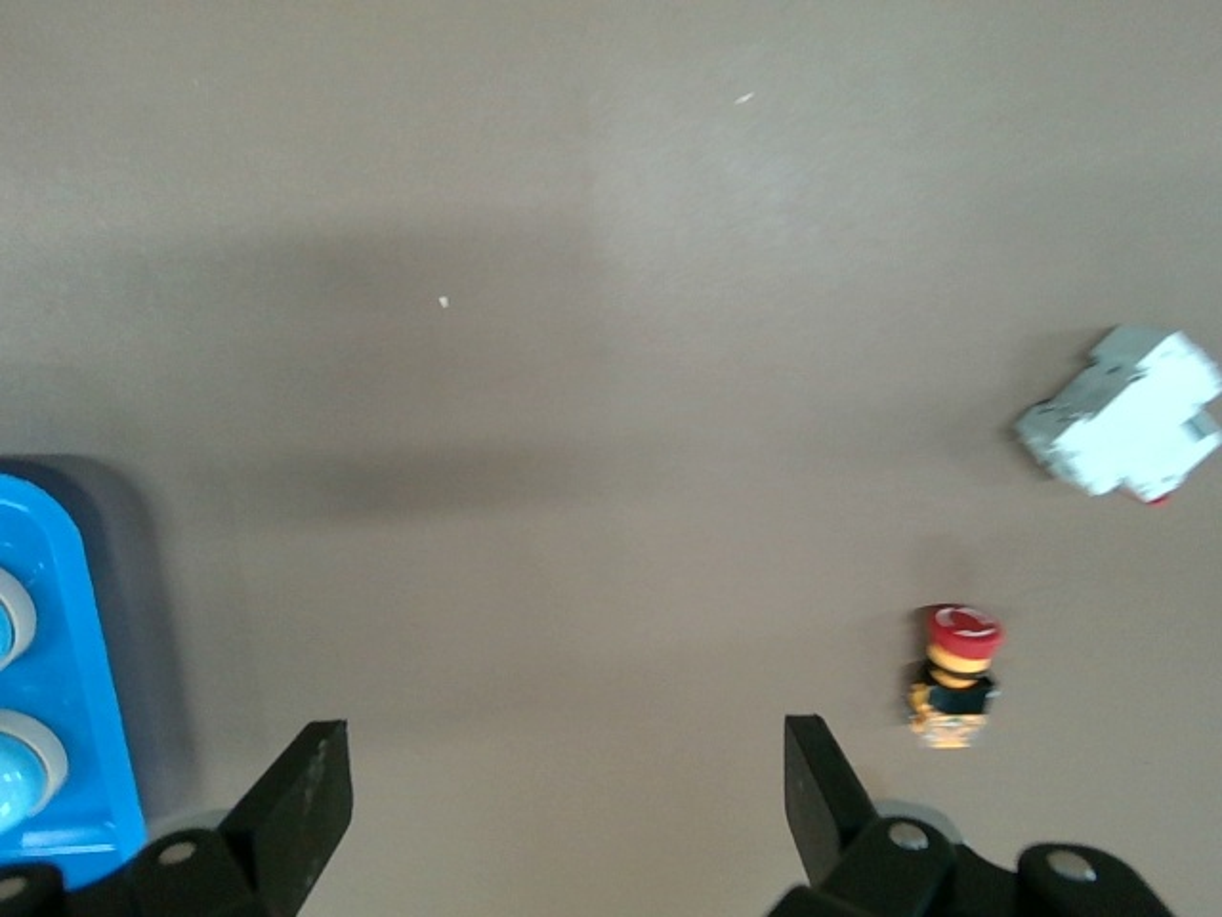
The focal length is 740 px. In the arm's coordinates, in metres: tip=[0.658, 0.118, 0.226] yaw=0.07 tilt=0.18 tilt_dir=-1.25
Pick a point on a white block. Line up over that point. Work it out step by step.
White block: pixel (1121, 411)
Going straight down, the gripper lands at: (569, 453)
Gap right in the picture ≈ 0.270 m
Gap up in the picture ≈ 0.023 m
Picture right, in the arm's axes = (cos(yaw), sin(yaw)) = (cos(0.07), sin(0.07)) = (0.998, 0.070)
Picture up, in the arm's axes = (-sin(yaw), cos(yaw)) = (-0.070, 0.998)
Move = gap right * picture right + gap up * picture up = 0.270 * (0.998, 0.070) + 0.023 * (-0.070, 0.998) = (0.268, 0.042) m
New position = tip + move = (0.658, 0.118) + (0.268, 0.042) = (0.926, 0.160) m
Distance to move = sqrt(0.268^2 + 0.042^2) = 0.271 m
Lined up before the move (within 0.02 m)? 0.271 >= 0.02, so no
